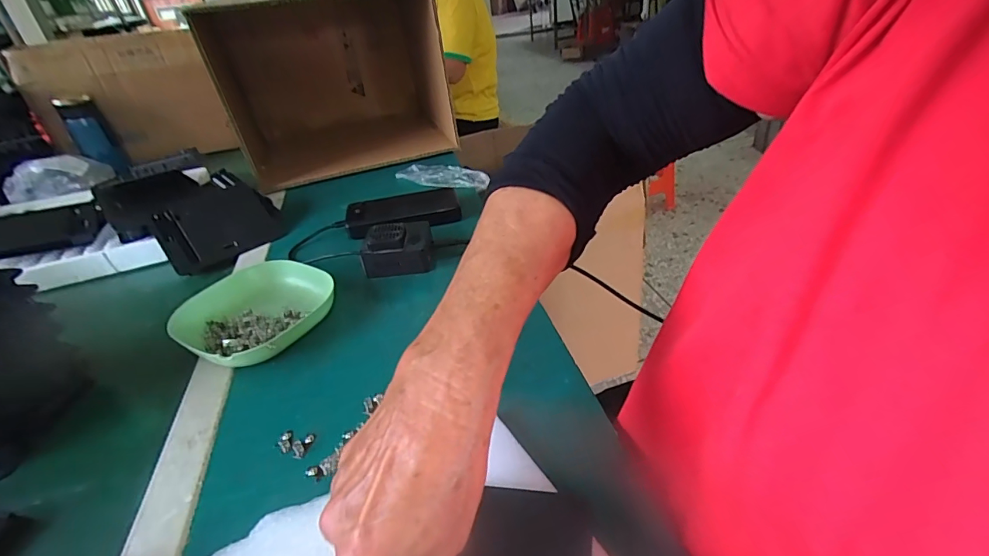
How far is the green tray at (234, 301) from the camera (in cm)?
47.6
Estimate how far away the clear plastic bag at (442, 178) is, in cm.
76.9
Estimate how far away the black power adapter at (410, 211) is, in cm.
65.0
